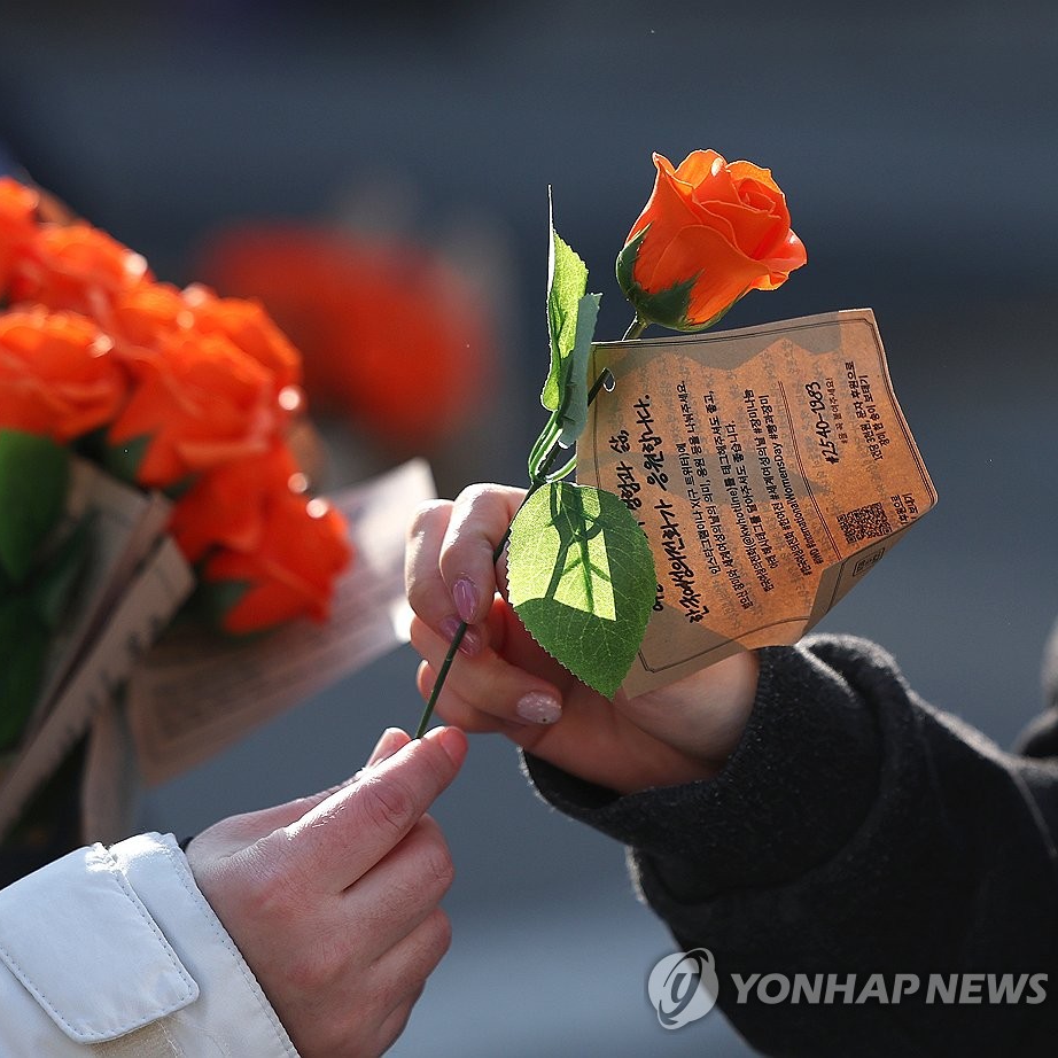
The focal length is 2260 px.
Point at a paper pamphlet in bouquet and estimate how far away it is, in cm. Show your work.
Position in the image: (753, 476)
Opposite edges: (656, 686), (824, 314)
Apparent size = √((824 - 656)² + (686 - 314)²) = 408 px
Real size ≈ 11.6 cm
Depth = focal length · real size / apparent size = 2260 · 11.6 / 408 = 64.3 cm
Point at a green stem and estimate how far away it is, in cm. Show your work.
Position in the image: (499, 549)
Opposite edges: (417, 734), (636, 317)
Apparent size = √((636 - 417)² + (734 - 317)²) = 471 px
Real size ≈ 13.4 cm
Depth = focal length · real size / apparent size = 2260 · 13.4 / 471 = 64.3 cm
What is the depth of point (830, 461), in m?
0.638
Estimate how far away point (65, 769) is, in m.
0.813
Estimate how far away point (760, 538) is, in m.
0.639
